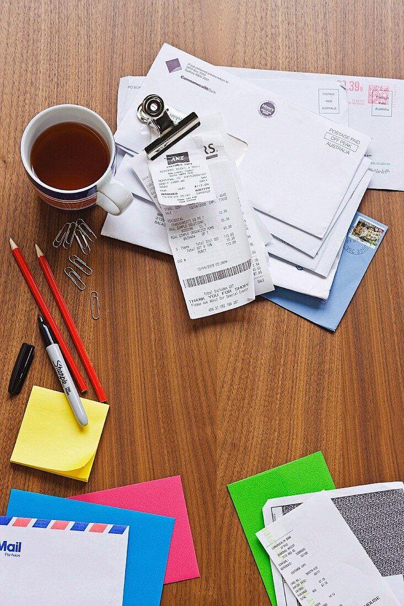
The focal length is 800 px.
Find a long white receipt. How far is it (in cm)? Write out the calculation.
Position in the image: (205, 224)
Edge pixels: (187, 137), (222, 309)
Apparent size = √((222 - 187)² + (309 - 137)²) = 176 px
Real size ≈ 18.0 cm
Depth = focal length × real size / apparent size = 800 × 18.0 / 176 = 81.8 cm
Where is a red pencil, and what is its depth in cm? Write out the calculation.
Position in the image: (70, 324)
Edge pixels: (35, 244), (103, 400)
Apparent size = √((103 - 35)² + (400 - 244)²) = 170 px
Real size ≈ 17.1 cm
Depth = focal length × real size / apparent size = 800 × 17.1 / 170 = 80.5 cm
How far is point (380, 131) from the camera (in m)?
0.85
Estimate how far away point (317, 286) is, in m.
0.82
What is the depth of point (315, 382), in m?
0.81
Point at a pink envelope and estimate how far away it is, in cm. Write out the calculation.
Position in the image: (160, 506)
Edge pixels: (128, 486), (199, 575)
Apparent size = √((199 - 128)² + (575 - 486)²) = 114 px
Real size ≈ 11.1 cm
Depth = focal length × real size / apparent size = 800 × 11.1 / 114 = 77.9 cm
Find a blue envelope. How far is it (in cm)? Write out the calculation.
Position in the image: (343, 278)
Edge pixels: (302, 317), (381, 223)
Apparent size = √((381 - 302)² + (317 - 223)²) = 123 px
Real size ≈ 12.7 cm
Depth = focal length × real size / apparent size = 800 × 12.7 / 123 = 82.6 cm
